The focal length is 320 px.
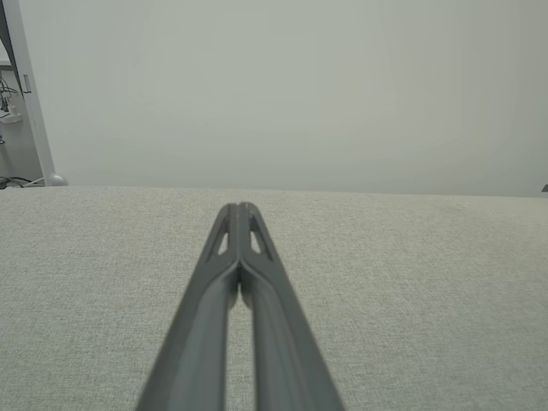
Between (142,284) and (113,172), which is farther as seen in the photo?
(113,172)

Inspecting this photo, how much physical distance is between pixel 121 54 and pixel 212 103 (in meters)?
0.187

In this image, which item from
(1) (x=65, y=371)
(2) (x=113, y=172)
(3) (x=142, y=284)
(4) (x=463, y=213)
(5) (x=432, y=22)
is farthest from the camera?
(2) (x=113, y=172)

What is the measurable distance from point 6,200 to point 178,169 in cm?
34.1

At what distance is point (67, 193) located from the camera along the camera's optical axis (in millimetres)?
395

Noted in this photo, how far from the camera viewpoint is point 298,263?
0.324 meters

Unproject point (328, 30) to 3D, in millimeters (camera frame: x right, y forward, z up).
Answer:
(94, 558, 307)

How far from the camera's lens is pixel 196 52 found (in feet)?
1.784

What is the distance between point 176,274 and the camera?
287mm

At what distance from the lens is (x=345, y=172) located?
28.53 inches

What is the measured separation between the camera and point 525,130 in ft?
2.384

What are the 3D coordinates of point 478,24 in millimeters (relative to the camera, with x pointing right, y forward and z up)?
(361, 590, 322)

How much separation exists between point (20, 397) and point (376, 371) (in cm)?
24.5

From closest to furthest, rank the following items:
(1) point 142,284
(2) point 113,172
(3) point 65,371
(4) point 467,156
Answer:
(3) point 65,371 < (1) point 142,284 < (2) point 113,172 < (4) point 467,156

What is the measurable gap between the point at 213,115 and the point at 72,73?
0.910ft

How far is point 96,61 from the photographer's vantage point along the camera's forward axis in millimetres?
524

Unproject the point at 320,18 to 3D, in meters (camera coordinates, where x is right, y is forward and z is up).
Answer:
(0.080, 0.545, 0.323)

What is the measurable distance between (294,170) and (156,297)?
49.2cm

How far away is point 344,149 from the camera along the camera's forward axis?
2.274 feet

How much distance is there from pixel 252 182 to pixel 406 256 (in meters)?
0.403

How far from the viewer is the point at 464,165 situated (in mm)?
756

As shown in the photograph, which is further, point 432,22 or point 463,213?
point 432,22

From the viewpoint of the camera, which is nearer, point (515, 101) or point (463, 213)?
point (463, 213)
